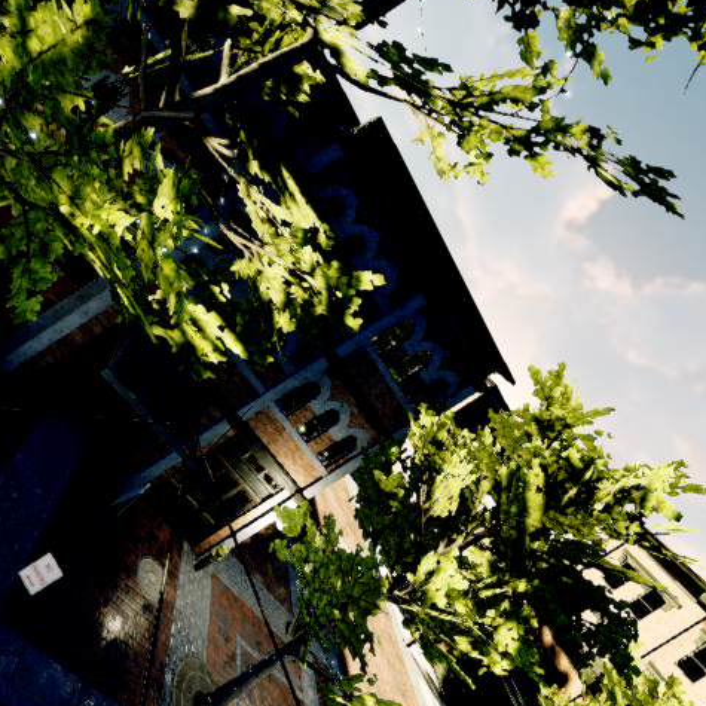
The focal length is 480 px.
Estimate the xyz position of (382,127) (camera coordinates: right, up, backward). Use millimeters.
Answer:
(605, 4680, -9506)

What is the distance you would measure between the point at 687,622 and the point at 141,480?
27549 mm

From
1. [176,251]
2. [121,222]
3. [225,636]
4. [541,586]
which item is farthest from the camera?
[225,636]

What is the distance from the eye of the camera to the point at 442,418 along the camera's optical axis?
894 centimetres

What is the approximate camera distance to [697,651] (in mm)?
24761

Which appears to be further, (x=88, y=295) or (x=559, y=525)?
(x=88, y=295)

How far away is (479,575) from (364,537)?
2024cm

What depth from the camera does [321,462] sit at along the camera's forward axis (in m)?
12.9

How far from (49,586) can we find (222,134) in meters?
9.24

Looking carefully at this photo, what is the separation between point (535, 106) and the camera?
20.0 ft

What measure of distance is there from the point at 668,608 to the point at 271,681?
22.9m

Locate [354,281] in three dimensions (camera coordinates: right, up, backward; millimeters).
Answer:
(11, 1064, -6921)

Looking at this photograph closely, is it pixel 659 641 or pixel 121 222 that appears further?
pixel 659 641

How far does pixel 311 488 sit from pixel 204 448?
304cm

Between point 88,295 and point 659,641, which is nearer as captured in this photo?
point 88,295

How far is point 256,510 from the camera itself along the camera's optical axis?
13022 mm

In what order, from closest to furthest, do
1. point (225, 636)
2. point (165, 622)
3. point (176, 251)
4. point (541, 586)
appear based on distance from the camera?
point (541, 586), point (176, 251), point (165, 622), point (225, 636)

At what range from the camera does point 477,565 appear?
426 inches

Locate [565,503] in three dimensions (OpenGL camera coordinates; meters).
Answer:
(3.34, -2.33, -7.90)

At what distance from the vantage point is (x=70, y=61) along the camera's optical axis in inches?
144

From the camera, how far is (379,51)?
16.6 ft

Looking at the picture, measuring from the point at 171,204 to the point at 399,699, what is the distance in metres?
24.9

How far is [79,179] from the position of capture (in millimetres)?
3951
